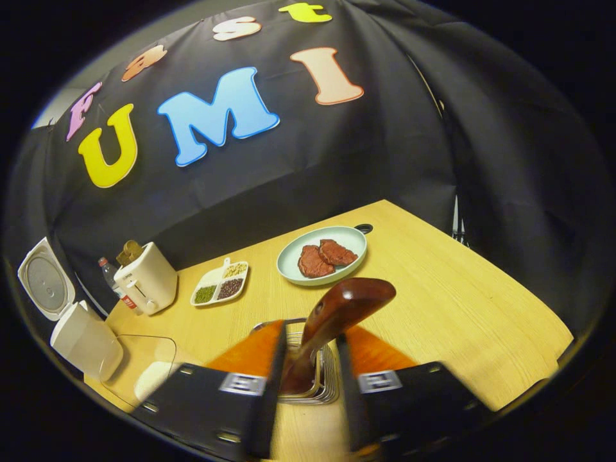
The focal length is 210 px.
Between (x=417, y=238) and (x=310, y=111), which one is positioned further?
(x=310, y=111)

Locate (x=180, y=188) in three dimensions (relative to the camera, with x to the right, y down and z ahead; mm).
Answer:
(-425, -164, 576)

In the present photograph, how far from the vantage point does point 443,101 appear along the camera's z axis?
1.386 ft

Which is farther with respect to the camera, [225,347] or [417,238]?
[417,238]

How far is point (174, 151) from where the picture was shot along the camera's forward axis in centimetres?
52.8

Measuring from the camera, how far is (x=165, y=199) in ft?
1.893

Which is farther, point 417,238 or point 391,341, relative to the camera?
point 417,238

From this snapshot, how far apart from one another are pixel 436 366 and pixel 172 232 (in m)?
0.783

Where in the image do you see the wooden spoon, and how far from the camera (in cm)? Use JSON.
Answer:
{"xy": [333, 321], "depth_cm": 9.2}

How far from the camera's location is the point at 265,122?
1.805ft

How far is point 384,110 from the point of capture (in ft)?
1.797

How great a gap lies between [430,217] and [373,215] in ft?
1.010

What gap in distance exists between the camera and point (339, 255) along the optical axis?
413 mm

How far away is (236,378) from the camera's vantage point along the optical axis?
6.4 cm

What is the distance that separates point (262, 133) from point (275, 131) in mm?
42

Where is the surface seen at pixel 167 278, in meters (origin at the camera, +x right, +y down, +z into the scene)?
(-0.428, 0.160, 0.499)

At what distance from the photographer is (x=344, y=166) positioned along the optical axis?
625 millimetres

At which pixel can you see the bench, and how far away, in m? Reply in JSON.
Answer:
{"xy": [462, 307], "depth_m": 0.211}

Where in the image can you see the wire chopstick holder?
(321, 382)

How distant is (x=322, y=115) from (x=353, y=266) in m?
0.529
